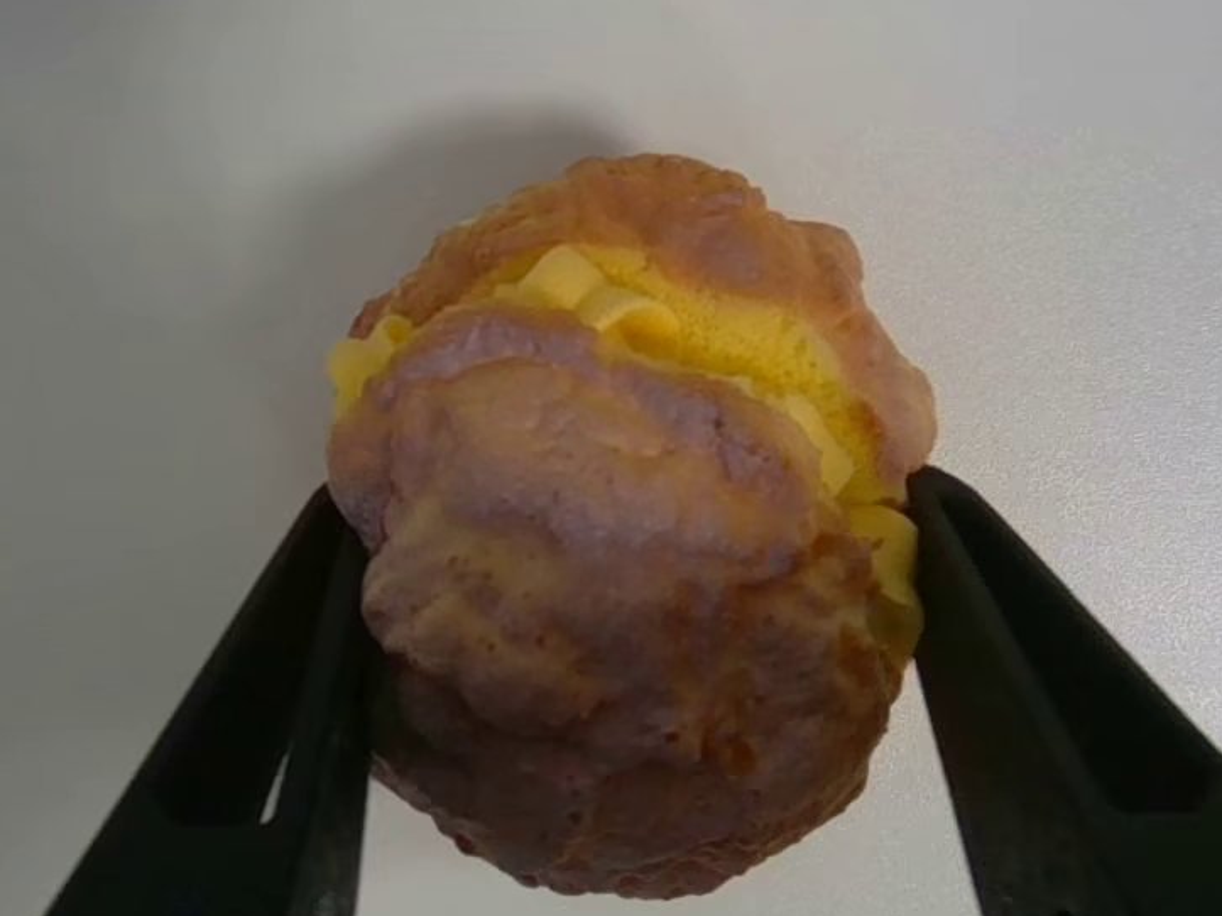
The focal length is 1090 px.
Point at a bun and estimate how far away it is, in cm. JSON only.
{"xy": [629, 528], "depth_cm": 8.7}
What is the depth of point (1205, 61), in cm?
13.2
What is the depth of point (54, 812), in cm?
17.5
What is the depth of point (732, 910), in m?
0.166
